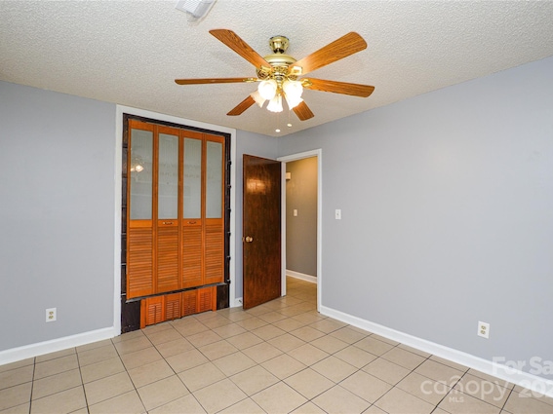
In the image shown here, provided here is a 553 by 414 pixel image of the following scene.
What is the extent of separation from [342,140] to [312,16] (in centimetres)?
200

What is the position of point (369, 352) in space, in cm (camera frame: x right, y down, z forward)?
(88, 137, 273)

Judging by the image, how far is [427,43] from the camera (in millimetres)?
1918

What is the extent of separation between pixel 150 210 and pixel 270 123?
1.81 meters

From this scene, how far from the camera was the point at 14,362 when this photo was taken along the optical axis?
2562 mm

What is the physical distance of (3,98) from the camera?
2.58 metres

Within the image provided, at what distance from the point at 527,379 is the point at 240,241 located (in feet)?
10.4

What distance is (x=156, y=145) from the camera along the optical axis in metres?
3.37

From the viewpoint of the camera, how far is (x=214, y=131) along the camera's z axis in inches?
152

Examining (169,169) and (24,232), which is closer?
(24,232)

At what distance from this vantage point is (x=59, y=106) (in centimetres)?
283

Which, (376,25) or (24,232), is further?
(24,232)

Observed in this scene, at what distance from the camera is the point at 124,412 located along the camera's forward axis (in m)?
1.92

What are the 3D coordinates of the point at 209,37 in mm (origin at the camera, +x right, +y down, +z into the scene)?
(-433, -1097, 1888)

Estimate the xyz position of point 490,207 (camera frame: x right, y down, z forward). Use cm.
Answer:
(176, 1, 237)

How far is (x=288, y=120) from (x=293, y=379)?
279cm

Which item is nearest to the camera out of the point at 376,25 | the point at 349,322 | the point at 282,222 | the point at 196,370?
the point at 376,25

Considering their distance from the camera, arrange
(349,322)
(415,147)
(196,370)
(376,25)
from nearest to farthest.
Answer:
(376,25), (196,370), (415,147), (349,322)

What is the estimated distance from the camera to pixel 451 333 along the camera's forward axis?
8.45 feet

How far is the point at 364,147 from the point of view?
10.9 ft

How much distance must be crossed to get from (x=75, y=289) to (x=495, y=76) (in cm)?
423

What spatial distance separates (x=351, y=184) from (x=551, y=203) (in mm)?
1774

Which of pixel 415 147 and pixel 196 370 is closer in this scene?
pixel 196 370
